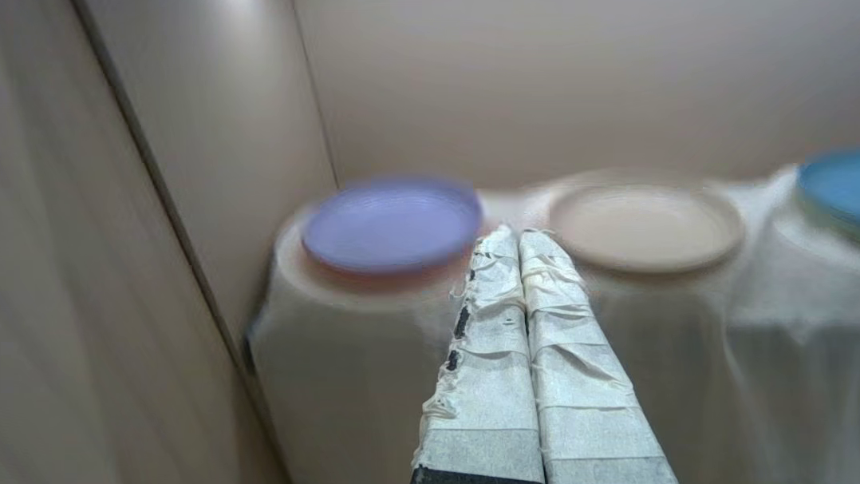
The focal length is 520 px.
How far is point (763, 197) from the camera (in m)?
0.587
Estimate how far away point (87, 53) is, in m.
0.340
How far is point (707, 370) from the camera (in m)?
0.468
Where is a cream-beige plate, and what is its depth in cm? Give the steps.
Pixel: (634, 228)
Edges: (549, 223), (743, 233)
Span in pixels = √((743 − 549)² + (233 − 223)²) = 194 px
Real span ≈ 19.2 cm
Depth = focal length × real span ÷ span in pixels = 520 × 19.2 ÷ 194 = 51.5 cm
